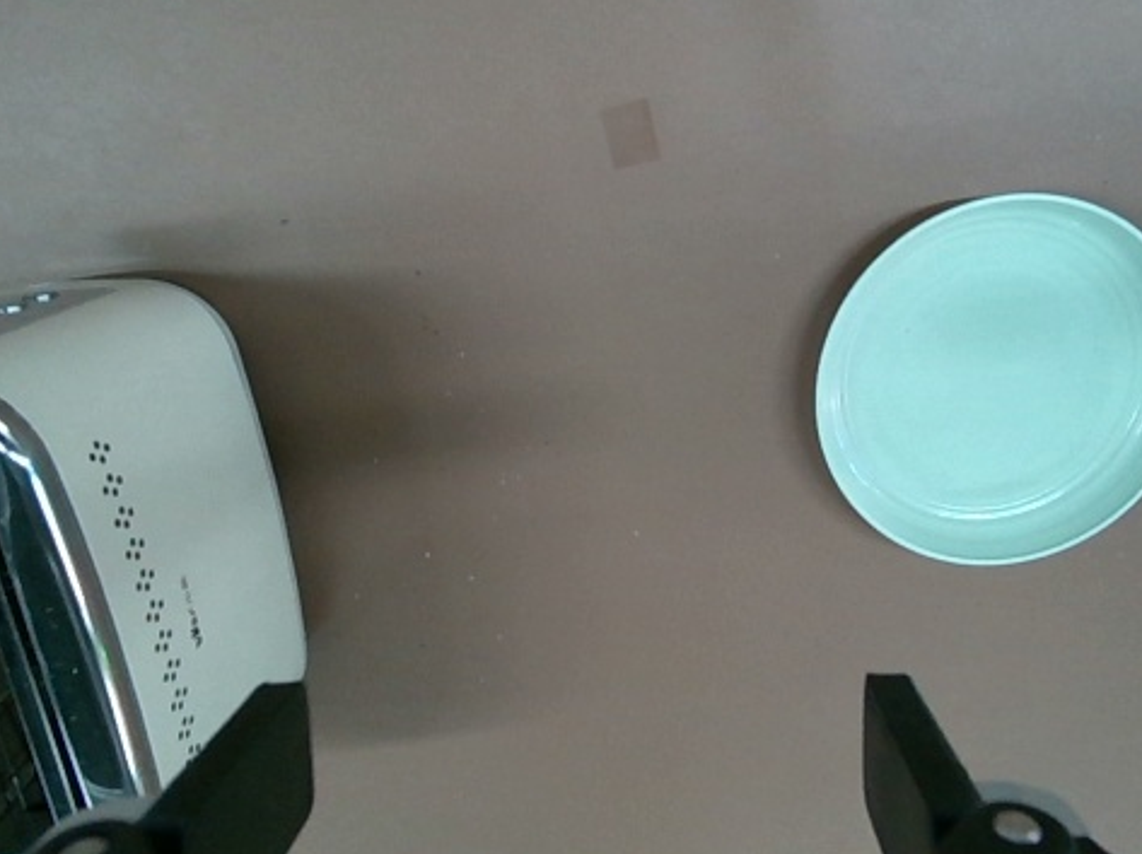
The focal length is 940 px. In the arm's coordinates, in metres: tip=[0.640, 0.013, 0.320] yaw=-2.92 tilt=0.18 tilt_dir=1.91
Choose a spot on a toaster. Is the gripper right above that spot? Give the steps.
Toaster: at (83, 577)
Going straight down, the gripper lands at: (617, 296)
Offset right in the picture ≈ -0.182 m
Offset up in the picture ≈ -0.053 m
Picture right, in the arm's axes = (cos(yaw), sin(yaw)) = (cos(-2.92), sin(-2.92)) = (-0.976, -0.220)
Picture up, in the arm's axes = (-sin(yaw), cos(yaw)) = (0.220, -0.976)
Move = offset right × picture right + offset up × picture up = -0.182 × (-0.976, -0.220) + (-0.053) × (0.220, -0.976) = (0.166, 0.092) m
Target = tip + move = (0.640, 0.013) + (0.166, 0.092) = (0.806, 0.105) m
Length of the move = √(0.166² + 0.092²) = 0.190 m
Lined up (within 0.02 m)? 0.190 ≥ 0.02, so no
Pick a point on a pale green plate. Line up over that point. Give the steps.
Pale green plate: at (1008, 377)
Going straight down, the gripper lands at: (617, 296)
Offset right in the picture ≈ 0.204 m
Offset up in the picture ≈ -0.048 m
Picture right, in the arm's axes = (cos(yaw), sin(yaw)) = (cos(-2.92), sin(-2.92)) = (-0.976, -0.220)
Picture up, in the arm's axes = (-sin(yaw), cos(yaw)) = (0.220, -0.976)
Move = offset right × picture right + offset up × picture up = 0.204 × (-0.976, -0.220) + (-0.048) × (0.220, -0.976) = (-0.210, 0.002) m
Target = tip + move = (0.640, 0.013) + (-0.210, 0.002) = (0.430, 0.015) m
Length of the move = √((-0.210)² + 0.002²) = 0.210 m
Already lined up (within 0.02 m)? 0.210 ≥ 0.02, so no
